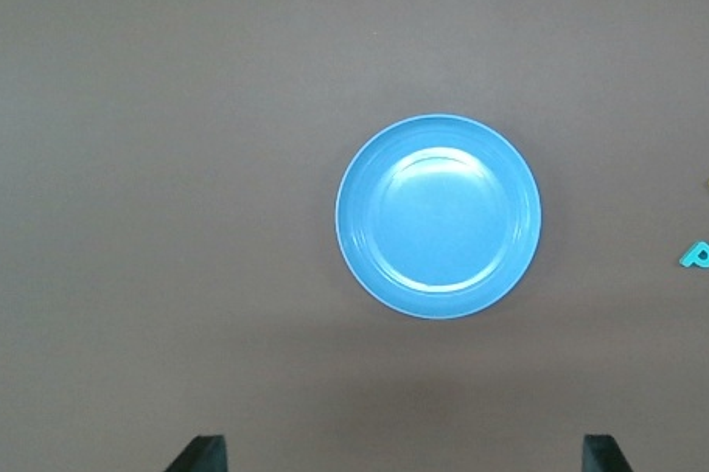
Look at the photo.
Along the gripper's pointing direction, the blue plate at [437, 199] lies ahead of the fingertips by 0.437 metres.
